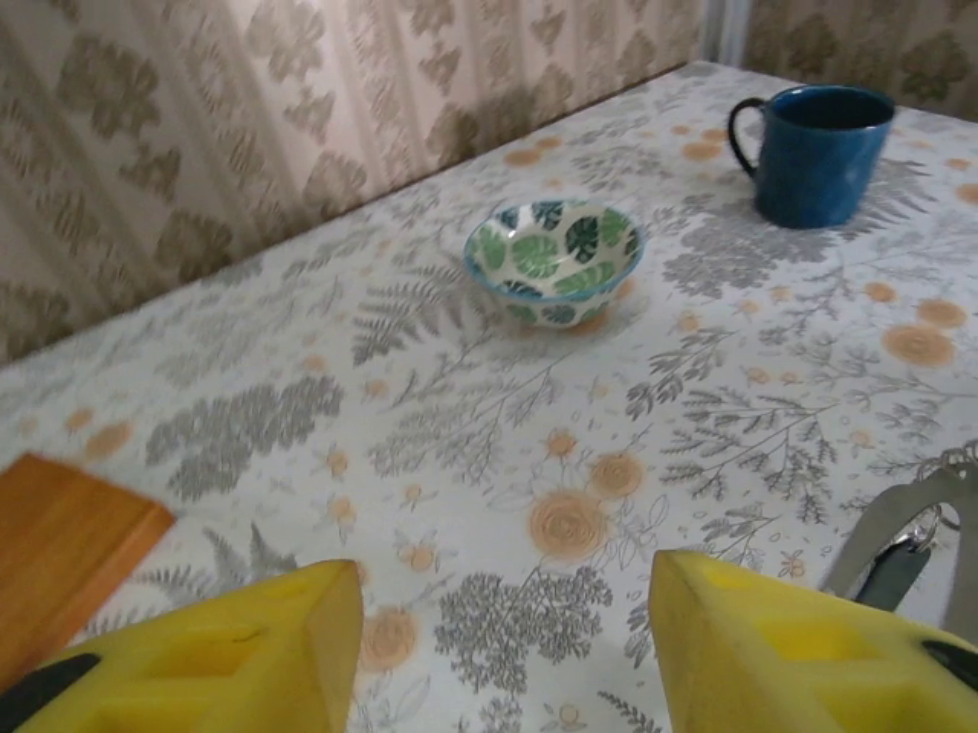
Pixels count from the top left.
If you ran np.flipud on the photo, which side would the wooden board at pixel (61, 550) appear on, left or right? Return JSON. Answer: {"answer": "left"}
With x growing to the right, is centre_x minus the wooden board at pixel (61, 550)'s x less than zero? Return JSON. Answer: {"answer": "no"}
